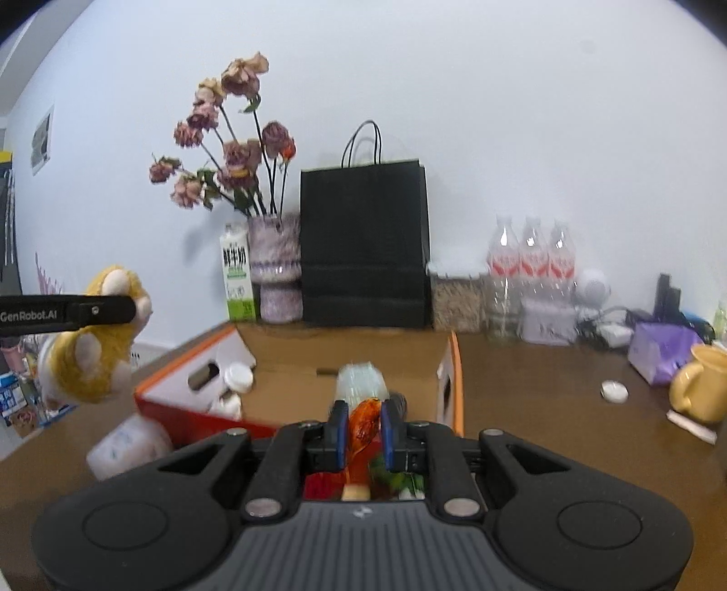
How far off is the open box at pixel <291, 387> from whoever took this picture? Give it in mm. 477 millimetres.
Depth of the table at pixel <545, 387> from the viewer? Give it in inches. 16.8 inches.
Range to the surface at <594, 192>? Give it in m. 0.570 metres.
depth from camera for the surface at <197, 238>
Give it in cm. 90.9 centimetres.
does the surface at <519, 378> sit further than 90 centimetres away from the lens No.
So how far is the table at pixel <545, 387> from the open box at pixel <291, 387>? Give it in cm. 36.7 centimetres.
